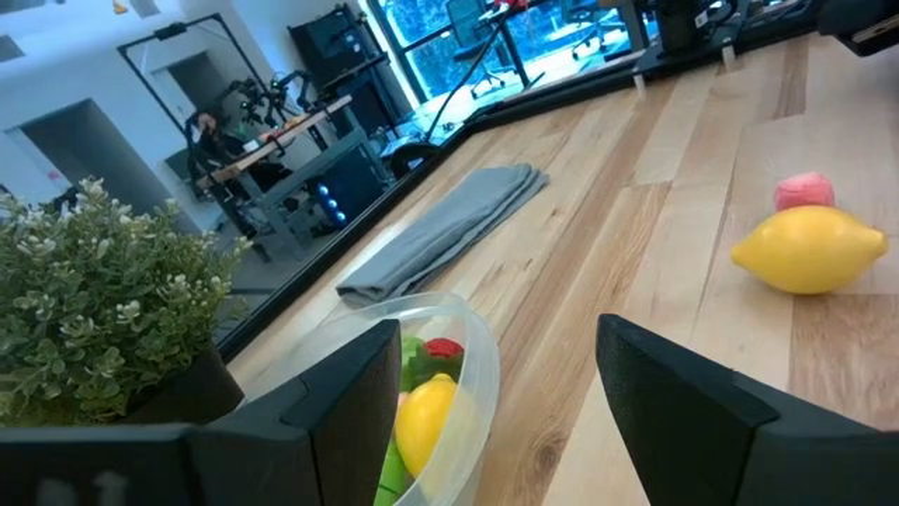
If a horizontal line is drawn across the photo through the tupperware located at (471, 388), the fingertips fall above it.
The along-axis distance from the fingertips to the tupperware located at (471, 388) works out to 94 mm.
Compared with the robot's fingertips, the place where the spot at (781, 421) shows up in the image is lower.
